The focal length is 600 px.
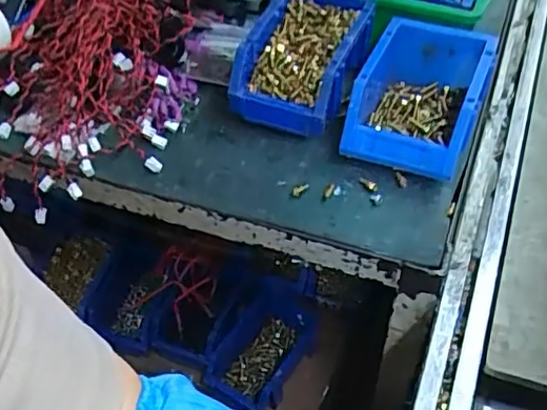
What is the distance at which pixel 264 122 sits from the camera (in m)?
0.61

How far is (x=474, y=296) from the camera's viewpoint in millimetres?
511

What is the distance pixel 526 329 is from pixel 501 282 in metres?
0.05

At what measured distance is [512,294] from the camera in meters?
0.50

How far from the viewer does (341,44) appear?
615 mm

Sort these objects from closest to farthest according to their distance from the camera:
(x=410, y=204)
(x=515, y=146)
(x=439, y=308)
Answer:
(x=439, y=308) → (x=410, y=204) → (x=515, y=146)

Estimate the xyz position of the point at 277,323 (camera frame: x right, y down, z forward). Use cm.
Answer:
(0.6, 18.2, 90.9)

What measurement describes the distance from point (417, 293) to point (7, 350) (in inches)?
14.63

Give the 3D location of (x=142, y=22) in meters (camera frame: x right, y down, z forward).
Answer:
(-0.137, -0.189, 0.647)

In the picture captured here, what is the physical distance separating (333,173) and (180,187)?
0.15 metres

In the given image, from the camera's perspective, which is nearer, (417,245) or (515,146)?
(417,245)

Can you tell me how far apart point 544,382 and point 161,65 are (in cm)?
48.2

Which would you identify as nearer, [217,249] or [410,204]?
[410,204]

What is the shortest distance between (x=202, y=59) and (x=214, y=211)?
227 mm

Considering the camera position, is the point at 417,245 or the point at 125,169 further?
the point at 125,169

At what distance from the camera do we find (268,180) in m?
0.58

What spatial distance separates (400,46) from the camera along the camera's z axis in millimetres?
668

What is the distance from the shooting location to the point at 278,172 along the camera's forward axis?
1.934 ft

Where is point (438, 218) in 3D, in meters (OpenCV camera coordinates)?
(0.151, 0.012, 0.549)

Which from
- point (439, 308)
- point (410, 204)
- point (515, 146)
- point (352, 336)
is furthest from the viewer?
point (352, 336)

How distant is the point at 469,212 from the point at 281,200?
0.592 ft

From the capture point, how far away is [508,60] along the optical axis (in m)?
0.76

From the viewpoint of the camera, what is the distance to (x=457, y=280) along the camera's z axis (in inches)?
20.43
